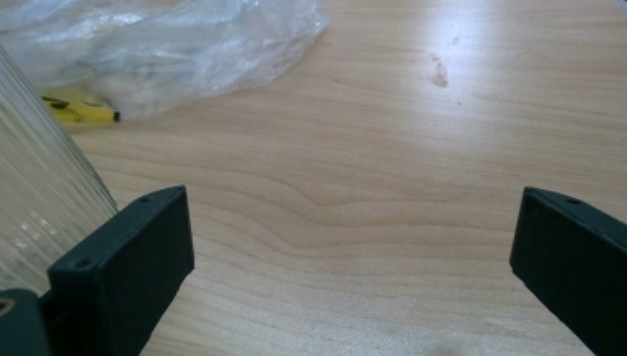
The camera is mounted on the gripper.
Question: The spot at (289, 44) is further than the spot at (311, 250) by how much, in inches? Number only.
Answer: 4.4

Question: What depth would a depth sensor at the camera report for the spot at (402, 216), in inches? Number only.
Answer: 6.3

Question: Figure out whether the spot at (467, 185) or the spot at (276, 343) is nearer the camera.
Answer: spot at (276, 343)

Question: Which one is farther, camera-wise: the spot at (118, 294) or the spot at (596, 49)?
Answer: spot at (596, 49)

